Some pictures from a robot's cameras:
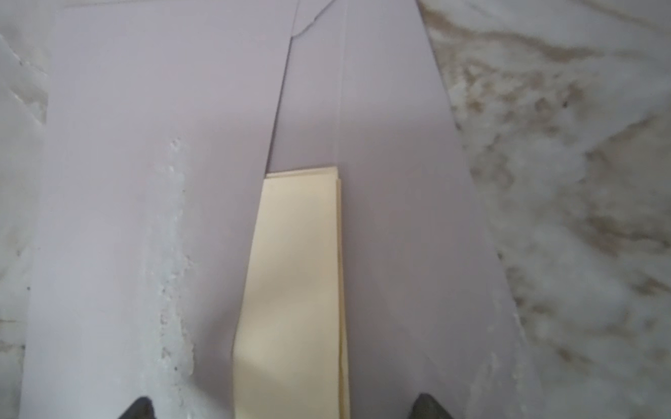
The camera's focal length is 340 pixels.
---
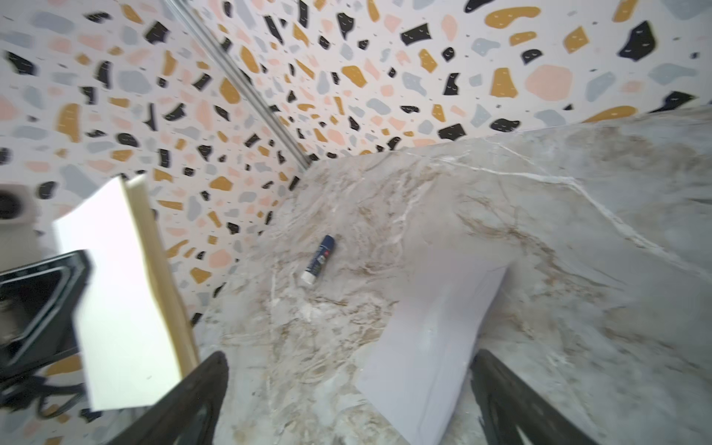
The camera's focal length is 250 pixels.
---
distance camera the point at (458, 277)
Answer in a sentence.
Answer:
The camera sees the point at (458, 277) at a depth of 34.1 cm.
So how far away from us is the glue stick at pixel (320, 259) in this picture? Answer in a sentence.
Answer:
Measured from the camera, the glue stick at pixel (320, 259) is 50.0 cm away.
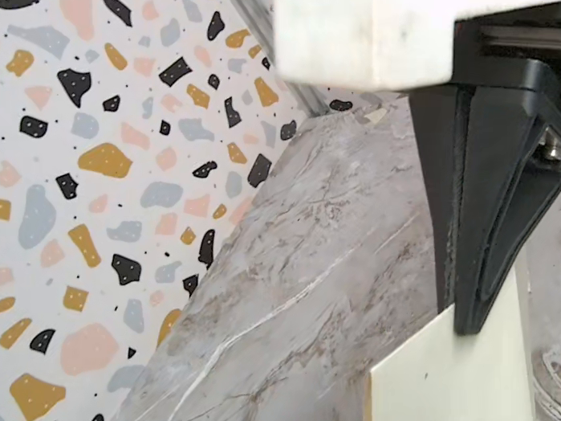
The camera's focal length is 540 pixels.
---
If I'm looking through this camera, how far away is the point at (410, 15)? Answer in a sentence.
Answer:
The point at (410, 15) has a depth from the camera of 9.7 cm.
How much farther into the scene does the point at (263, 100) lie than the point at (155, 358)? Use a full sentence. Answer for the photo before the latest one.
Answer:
The distance from the camera to the point at (263, 100) minus the distance to the point at (155, 358) comes out to 63.2 cm.
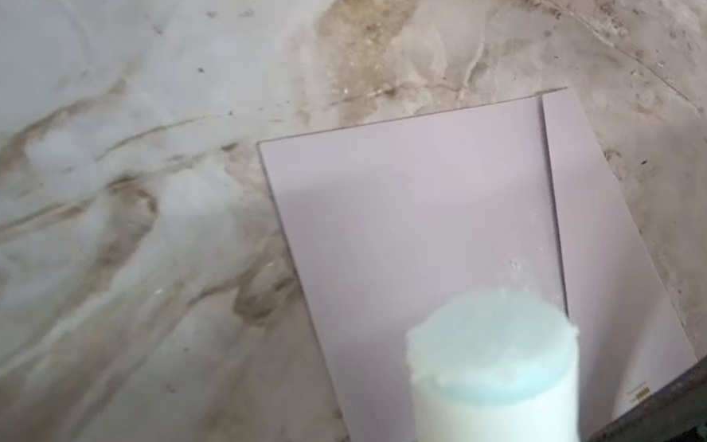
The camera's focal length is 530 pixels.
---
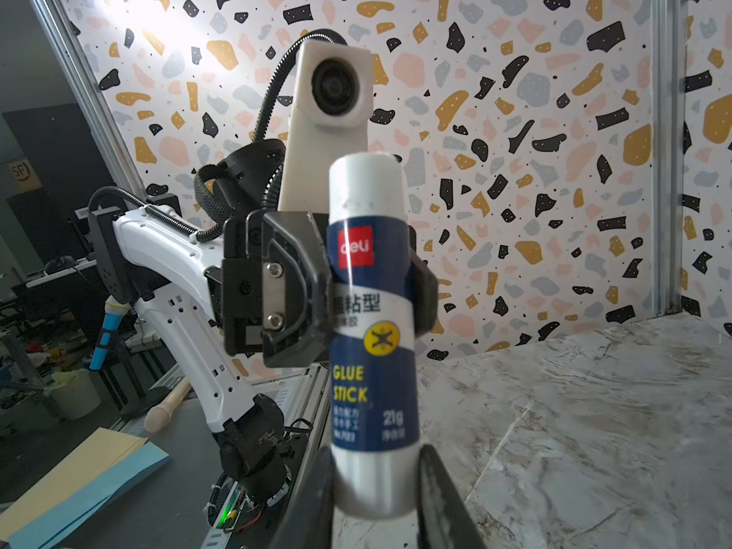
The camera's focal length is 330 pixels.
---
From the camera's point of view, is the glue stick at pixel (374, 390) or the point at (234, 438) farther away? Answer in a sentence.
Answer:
Out of the point at (234, 438) and the glue stick at pixel (374, 390), the one further from the camera is the point at (234, 438).
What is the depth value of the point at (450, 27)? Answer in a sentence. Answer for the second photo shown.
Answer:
From the lens, the point at (450, 27) is about 40.0 cm away.
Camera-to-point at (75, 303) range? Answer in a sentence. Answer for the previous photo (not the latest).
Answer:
In camera coordinates, the point at (75, 303) has a depth of 12.6 cm.
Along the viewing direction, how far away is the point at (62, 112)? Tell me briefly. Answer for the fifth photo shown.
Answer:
The depth of the point at (62, 112) is 76.0 cm.
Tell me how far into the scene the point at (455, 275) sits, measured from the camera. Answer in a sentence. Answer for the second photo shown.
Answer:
The estimated depth of the point at (455, 275) from the camera is 34.4 cm.
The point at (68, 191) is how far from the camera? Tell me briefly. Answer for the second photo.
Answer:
The scene depth at the point at (68, 191) is 54.2 cm.
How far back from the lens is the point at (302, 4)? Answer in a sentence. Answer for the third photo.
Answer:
Looking through the camera, the point at (302, 4) is about 10.4 cm away.
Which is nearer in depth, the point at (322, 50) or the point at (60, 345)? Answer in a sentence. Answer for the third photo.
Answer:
Between the point at (60, 345) and the point at (322, 50), the nearer to the camera turns out to be the point at (322, 50).
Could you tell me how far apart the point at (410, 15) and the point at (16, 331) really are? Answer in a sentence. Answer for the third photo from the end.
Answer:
The point at (16, 331) lies at a distance from the point at (410, 15) of about 66.2 cm.
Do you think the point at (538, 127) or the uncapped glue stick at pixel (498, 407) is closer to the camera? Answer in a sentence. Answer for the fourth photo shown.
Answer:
Looking at the point at (538, 127) and the uncapped glue stick at pixel (498, 407), the camera sits closer to the uncapped glue stick at pixel (498, 407).
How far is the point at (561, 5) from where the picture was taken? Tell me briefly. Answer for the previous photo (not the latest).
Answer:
The scene depth at the point at (561, 5) is 19.5 cm.
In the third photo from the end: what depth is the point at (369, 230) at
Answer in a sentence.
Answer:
The point at (369, 230) lies at roughly 64.7 cm from the camera.
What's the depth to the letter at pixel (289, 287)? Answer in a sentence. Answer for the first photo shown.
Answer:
The scene depth at the letter at pixel (289, 287) is 10.4 cm.
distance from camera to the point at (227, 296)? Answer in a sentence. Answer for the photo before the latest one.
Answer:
From where the picture was taken, the point at (227, 296) is about 13.2 cm away.
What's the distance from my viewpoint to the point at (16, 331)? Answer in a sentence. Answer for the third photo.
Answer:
From the lens, the point at (16, 331) is about 67.7 cm away.
